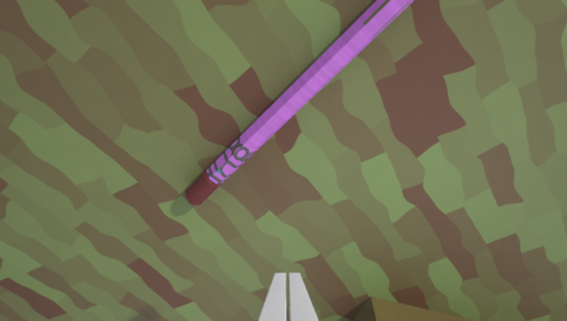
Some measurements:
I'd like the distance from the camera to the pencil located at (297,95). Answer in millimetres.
around 108 millimeters
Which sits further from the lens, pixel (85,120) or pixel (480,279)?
pixel (480,279)
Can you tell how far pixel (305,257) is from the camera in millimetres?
around 152 millimeters
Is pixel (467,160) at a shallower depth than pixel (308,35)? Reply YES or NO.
NO
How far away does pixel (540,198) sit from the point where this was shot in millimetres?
around 136 millimeters
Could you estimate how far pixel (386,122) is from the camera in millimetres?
around 120 millimeters
